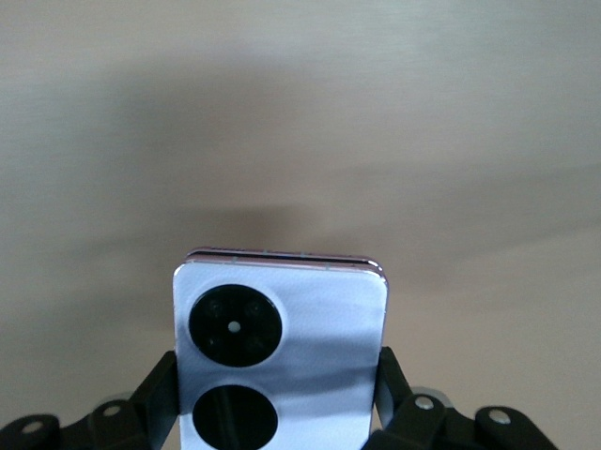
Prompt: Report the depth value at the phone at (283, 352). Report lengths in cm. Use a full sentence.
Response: Relative to the camera, the phone at (283, 352) sits at a depth of 13.0 cm.

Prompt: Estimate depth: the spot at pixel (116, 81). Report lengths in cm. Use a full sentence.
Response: The camera sees the spot at pixel (116, 81) at a depth of 19.0 cm.

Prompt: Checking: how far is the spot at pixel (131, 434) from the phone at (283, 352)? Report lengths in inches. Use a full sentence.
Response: The segment joining the spot at pixel (131, 434) and the phone at (283, 352) has a length of 2.1 in.

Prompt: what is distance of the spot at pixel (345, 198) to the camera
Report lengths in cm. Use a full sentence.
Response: The depth of the spot at pixel (345, 198) is 22.1 cm.

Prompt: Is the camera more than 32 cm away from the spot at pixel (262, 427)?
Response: no

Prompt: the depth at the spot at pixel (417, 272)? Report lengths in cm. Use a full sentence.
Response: The spot at pixel (417, 272) sits 24.4 cm from the camera.

